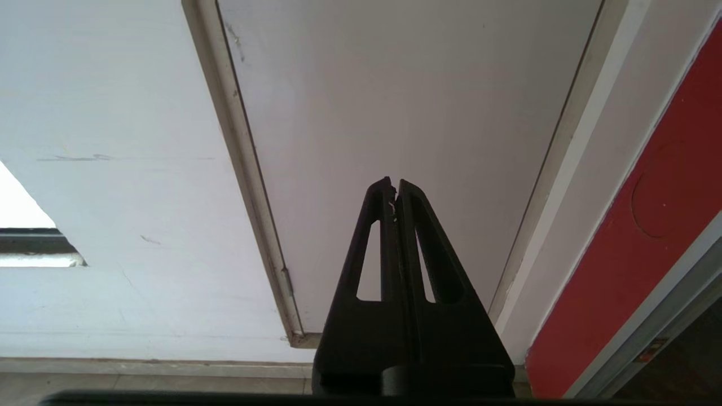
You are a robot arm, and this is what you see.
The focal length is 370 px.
Nearer to camera: the white panel seen at 395,102, or the point at 152,252?
The white panel seen at 395,102.
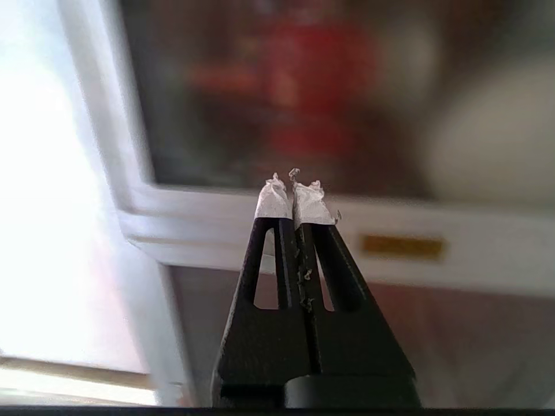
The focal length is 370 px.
Nearer to camera: the silver crossbar seen at 465,248, or the point at 541,72?
The point at 541,72.
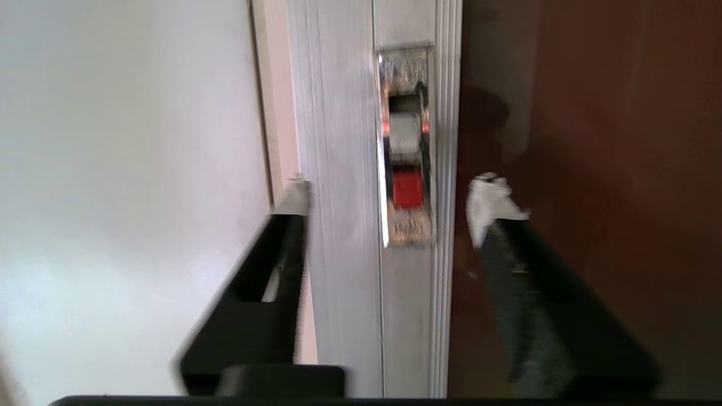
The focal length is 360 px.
Nearer to camera: the point at 516,173, or the point at 216,39?
The point at 516,173.
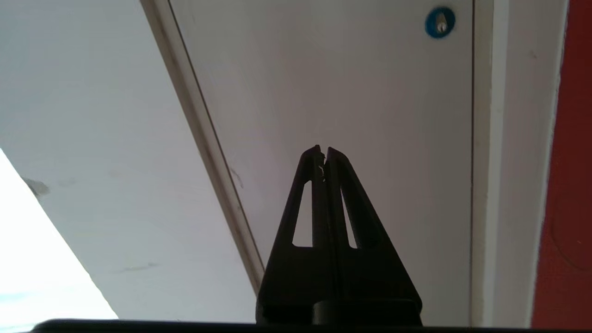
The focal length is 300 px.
Nearer to camera: the point at 64,168, or the point at 560,73?
The point at 560,73.
